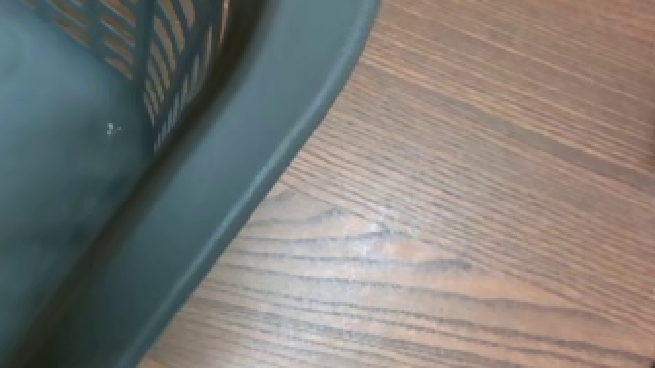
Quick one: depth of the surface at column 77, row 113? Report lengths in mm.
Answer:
roughly 343 mm
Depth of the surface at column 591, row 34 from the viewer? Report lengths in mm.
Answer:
roughly 437 mm
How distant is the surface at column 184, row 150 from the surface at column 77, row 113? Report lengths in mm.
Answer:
roughly 287 mm
